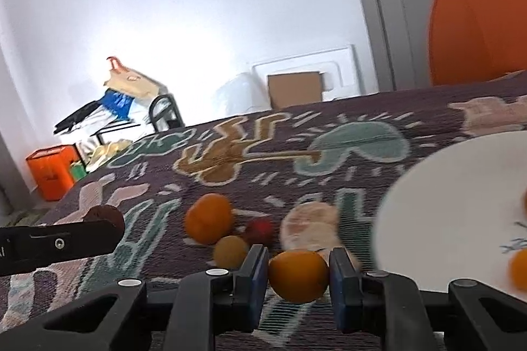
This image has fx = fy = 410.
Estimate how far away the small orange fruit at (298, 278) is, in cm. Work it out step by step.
True size ≈ 1.6 cm
Edge pixels: (298, 251), (298, 304)
Apparent size = 304 − 251 = 53 px
Depth = focal length × true size / apparent size = 410 × 1.6 / 53 = 12.4 cm
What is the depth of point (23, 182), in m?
2.31
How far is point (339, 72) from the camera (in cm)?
170.6
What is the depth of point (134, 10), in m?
1.78
